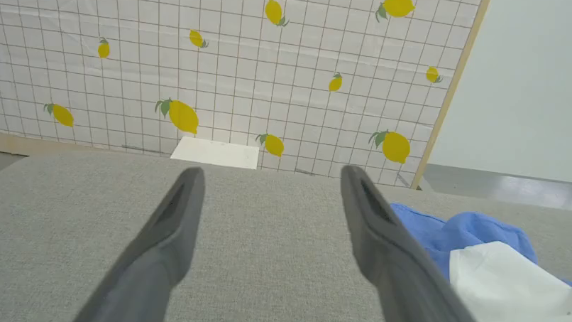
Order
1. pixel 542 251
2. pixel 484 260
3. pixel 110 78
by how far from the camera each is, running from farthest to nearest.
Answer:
pixel 110 78 > pixel 542 251 > pixel 484 260

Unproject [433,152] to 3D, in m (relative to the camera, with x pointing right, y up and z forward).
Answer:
(0.506, 0.031, 1.238)

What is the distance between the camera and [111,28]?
32.65 inches

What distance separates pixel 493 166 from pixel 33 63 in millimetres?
1485

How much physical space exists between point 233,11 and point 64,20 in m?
0.425

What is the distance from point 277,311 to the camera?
0.900ft

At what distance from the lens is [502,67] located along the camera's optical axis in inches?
43.17

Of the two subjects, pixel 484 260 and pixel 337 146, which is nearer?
pixel 484 260

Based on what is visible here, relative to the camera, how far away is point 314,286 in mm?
303

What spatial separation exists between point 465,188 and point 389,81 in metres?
0.615

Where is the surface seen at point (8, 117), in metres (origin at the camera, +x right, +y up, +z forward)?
(-0.805, 0.126, 0.941)

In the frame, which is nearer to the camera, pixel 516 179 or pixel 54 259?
pixel 54 259

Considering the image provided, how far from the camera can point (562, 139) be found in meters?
1.226

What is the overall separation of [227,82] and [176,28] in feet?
0.596

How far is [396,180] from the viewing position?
3.486 ft

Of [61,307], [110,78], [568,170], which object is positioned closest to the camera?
[61,307]

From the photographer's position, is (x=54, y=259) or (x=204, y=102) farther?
(x=204, y=102)

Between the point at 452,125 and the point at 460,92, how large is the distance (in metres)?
0.112

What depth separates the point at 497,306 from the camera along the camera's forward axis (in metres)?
0.281

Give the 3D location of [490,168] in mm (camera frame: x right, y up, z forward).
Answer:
(716, -23, 1278)

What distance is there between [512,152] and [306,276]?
1.208 meters

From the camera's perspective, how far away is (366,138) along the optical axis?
996 millimetres

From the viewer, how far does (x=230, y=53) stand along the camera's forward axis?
0.872m
